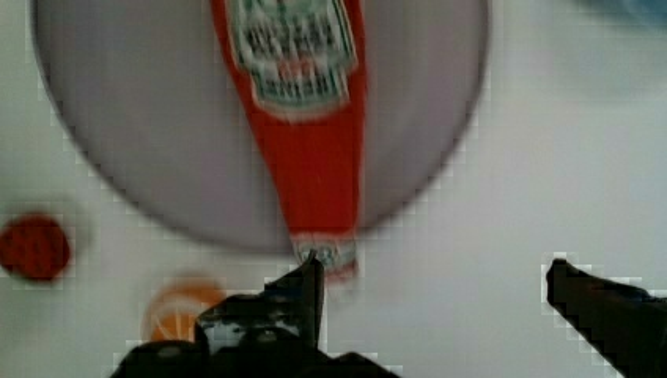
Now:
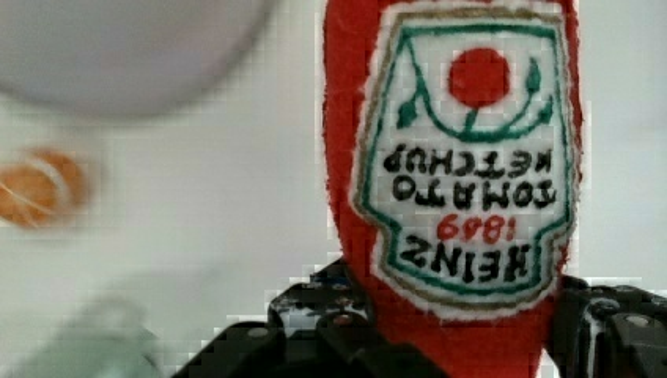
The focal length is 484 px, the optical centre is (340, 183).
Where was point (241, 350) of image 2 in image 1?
on the gripper
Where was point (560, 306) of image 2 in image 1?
on the gripper
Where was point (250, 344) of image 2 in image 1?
on the gripper
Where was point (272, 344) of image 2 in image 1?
on the gripper
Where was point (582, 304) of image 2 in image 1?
on the gripper
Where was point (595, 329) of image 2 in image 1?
on the gripper
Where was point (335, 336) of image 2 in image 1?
on the gripper
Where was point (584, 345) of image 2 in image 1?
on the gripper
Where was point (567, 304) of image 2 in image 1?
on the gripper
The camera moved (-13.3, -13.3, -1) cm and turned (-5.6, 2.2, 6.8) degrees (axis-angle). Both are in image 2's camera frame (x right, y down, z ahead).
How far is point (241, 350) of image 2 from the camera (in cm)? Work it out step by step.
Match in image 1: it moves with the camera, so can't triangulate
Depth ~ 9.8 cm
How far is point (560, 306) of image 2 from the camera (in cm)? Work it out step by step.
Match in image 1: it moves with the camera, so can't triangulate
Depth ~ 13.1 cm
